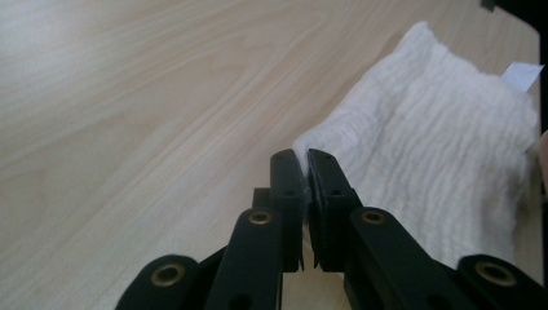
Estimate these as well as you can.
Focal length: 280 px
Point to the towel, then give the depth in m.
(x=440, y=142), 0.203 m
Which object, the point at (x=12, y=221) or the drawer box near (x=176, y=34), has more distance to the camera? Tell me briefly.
I can't spot any drawer box.
